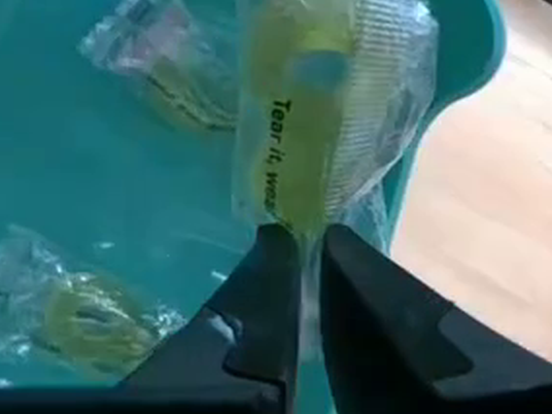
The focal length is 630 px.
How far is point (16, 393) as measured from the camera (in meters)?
0.04

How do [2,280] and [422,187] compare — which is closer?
[2,280]

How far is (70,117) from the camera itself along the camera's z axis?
193 mm

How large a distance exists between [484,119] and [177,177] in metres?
0.12

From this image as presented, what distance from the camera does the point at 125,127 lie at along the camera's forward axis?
0.648 feet

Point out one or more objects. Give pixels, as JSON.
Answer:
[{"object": "clear-wrapped yellow-green candy", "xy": [310, 78]}]

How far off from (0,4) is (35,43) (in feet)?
0.05

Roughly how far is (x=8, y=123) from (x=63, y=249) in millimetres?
41

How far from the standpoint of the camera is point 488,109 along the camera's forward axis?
0.809 ft

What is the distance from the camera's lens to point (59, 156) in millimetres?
191

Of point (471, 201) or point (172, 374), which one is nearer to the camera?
point (172, 374)

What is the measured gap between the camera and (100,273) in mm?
192

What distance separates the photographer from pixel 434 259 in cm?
23.4

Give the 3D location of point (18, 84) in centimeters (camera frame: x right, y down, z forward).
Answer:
(-7.8, -3.7, 18.8)

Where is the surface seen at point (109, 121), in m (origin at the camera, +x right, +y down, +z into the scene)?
(-0.052, -0.027, 0.196)

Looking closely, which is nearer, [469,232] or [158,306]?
[158,306]

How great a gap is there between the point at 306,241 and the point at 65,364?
0.11 meters

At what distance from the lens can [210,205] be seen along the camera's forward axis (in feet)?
0.67
